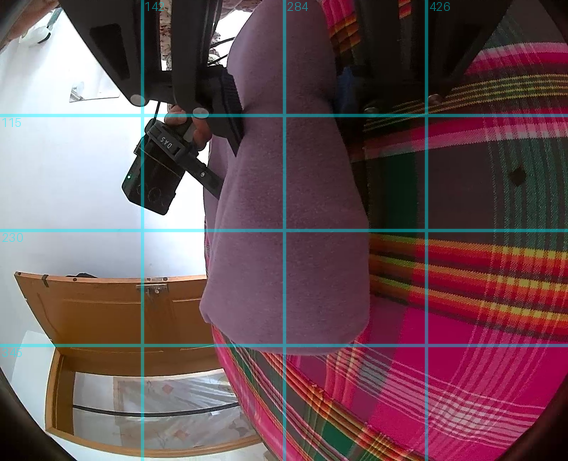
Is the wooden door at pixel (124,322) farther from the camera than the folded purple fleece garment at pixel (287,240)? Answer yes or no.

yes

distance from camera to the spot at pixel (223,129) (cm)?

9.5 cm

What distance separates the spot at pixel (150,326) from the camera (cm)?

105.9 cm

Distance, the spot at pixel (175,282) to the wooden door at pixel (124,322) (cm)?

50.8 cm

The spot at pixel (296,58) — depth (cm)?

9.0 cm

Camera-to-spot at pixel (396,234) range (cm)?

9.3 cm

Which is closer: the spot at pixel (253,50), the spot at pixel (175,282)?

the spot at pixel (253,50)

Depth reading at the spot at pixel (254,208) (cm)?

9.1 cm

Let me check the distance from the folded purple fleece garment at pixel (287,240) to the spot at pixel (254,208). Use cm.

1.9 cm

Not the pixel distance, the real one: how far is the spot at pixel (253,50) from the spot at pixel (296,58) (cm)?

2.7 cm

